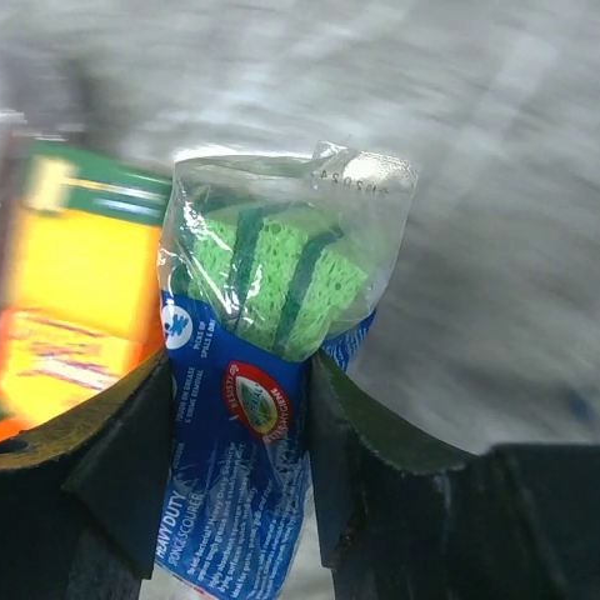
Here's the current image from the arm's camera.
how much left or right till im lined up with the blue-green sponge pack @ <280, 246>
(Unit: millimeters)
11mm to the right
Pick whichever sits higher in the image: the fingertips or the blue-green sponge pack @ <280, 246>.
the blue-green sponge pack @ <280, 246>
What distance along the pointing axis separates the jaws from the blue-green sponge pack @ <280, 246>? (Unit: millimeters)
7mm
